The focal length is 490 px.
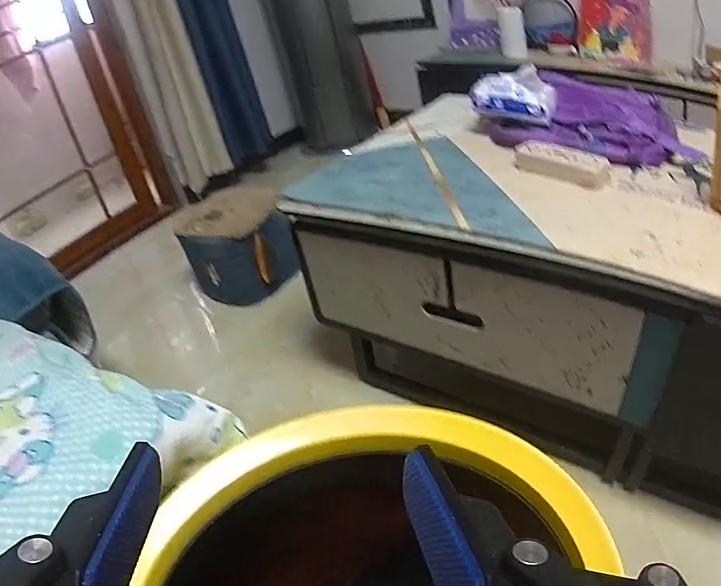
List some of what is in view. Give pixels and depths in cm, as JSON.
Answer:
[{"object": "small blue stool", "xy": [238, 250], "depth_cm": 125.8}, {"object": "low table", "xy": [525, 256], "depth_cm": 59.7}, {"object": "purple cloth", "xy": [613, 118], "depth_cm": 79.0}]

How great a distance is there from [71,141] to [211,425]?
2.025 m

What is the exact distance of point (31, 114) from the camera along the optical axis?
1600mm

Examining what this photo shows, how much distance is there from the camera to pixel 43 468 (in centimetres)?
21.3

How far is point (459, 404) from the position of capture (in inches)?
35.78

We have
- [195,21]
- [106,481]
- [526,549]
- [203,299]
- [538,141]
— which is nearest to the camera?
[526,549]

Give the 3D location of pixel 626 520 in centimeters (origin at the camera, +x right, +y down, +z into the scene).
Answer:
(45.7, 35.6, 65.9)

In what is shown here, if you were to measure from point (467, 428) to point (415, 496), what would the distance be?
180mm

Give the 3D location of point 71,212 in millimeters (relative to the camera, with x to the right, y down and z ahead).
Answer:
(-1256, -382, 1871)

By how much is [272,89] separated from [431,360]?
189.7 cm

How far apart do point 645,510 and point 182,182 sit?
2103 mm

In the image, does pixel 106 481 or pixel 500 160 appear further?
pixel 500 160

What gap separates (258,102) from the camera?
7.107 ft

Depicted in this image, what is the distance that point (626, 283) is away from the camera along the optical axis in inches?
20.51

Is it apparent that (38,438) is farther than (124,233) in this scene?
No

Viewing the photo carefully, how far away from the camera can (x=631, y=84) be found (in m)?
1.273

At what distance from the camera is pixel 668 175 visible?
0.692 m

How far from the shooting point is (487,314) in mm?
698
